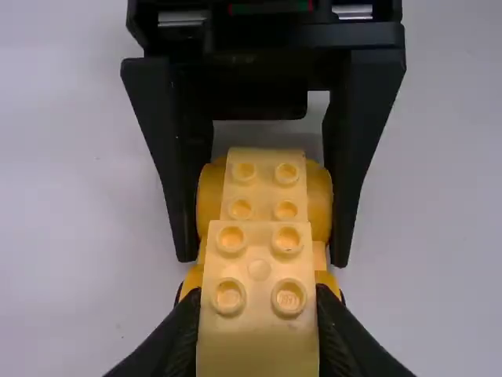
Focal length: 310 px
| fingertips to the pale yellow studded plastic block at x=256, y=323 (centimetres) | 1.4 |
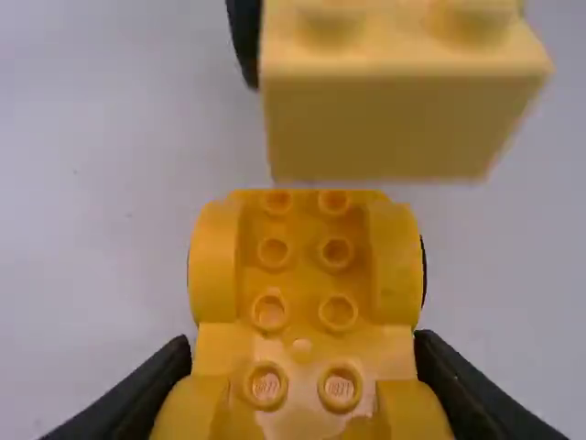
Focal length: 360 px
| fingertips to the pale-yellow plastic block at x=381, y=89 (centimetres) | 7.4 |
